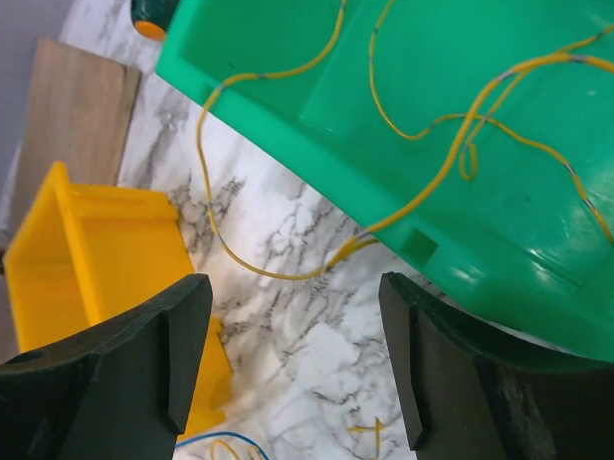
- What's the depth of the spot at (609, 391) in this frame? (in mm)
- 42 millimeters
- State how much farther from the camera the spot at (373, 420) is than the spot at (529, 101). (in mm)
- 41 millimeters
- Compute the depth of the spot at (94, 240) in camera coordinates. (in mm)
- 227 millimeters
- Is it the spot at (226, 97) or the spot at (124, 199) that's closer to the camera?
- the spot at (226, 97)
